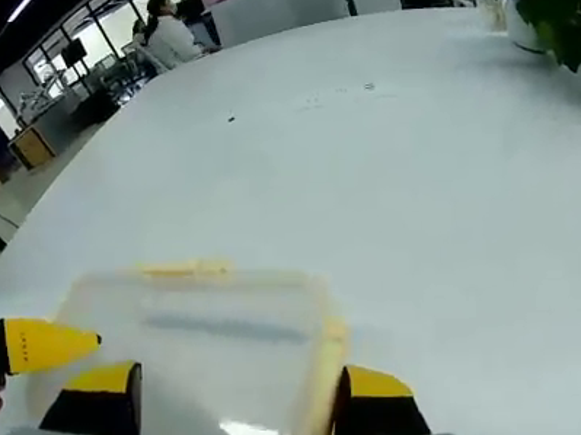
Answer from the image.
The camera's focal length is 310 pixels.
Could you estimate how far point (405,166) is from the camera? 269 millimeters
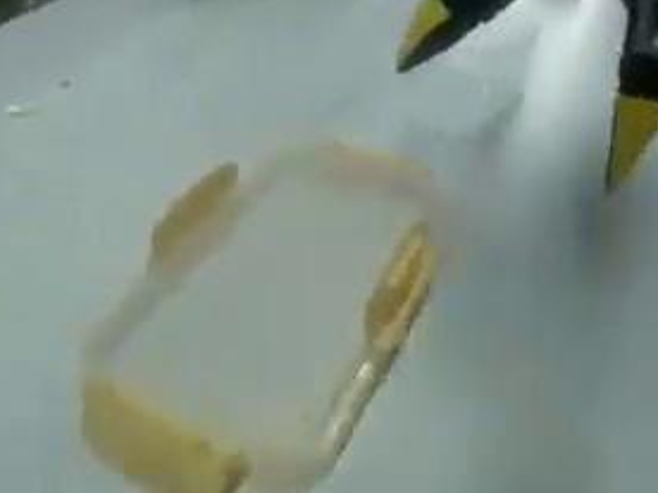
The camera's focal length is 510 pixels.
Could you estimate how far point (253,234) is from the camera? 239 millimeters
